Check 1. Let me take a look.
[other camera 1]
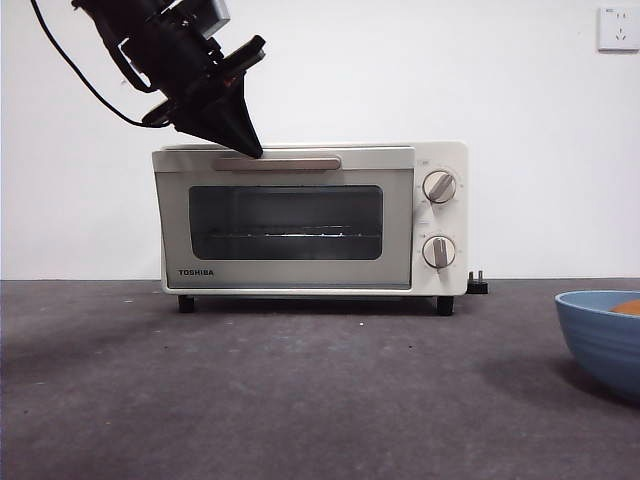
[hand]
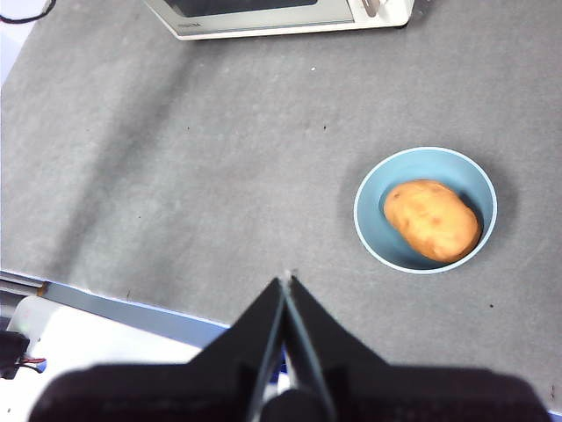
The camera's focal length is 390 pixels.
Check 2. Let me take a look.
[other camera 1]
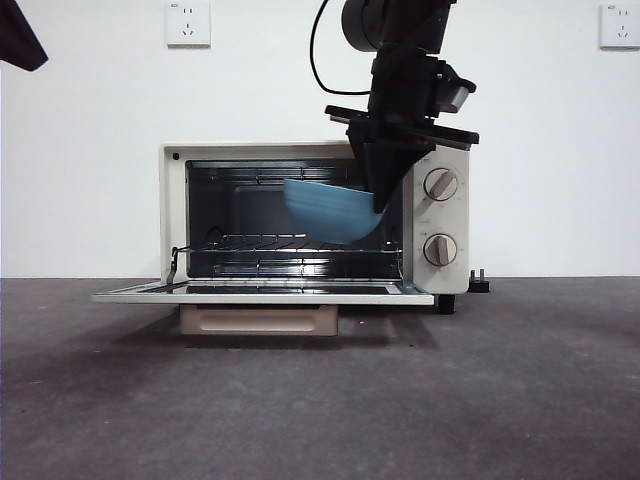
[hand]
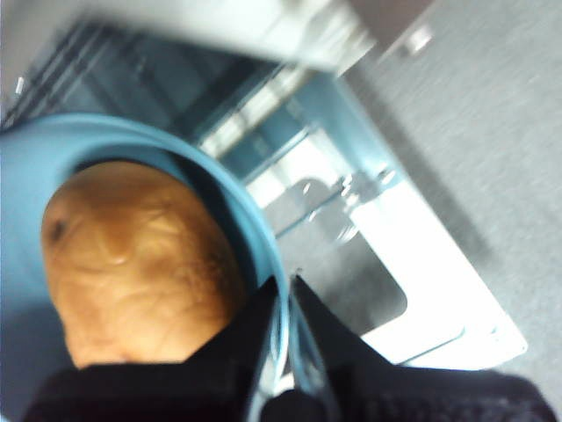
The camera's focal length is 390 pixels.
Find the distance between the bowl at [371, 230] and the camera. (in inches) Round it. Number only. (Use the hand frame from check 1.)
15

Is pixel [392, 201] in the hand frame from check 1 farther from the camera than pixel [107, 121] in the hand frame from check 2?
yep

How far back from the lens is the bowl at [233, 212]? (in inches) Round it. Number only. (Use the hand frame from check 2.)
5

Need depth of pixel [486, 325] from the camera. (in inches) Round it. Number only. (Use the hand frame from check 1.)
14

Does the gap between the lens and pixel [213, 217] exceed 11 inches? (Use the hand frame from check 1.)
yep

